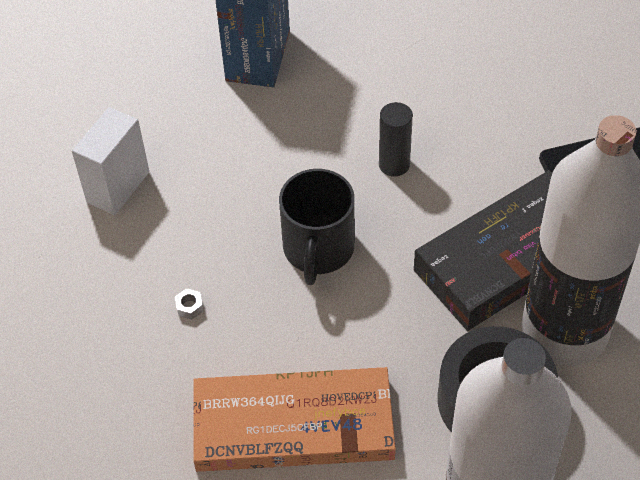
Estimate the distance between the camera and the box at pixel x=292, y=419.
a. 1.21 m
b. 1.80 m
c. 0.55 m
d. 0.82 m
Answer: a.
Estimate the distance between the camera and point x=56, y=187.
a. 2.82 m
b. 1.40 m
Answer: b.
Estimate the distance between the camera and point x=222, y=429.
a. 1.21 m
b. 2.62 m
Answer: a.
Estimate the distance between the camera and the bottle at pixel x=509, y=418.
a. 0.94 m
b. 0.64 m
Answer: a.
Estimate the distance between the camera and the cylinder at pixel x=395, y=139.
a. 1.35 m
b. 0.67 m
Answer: a.
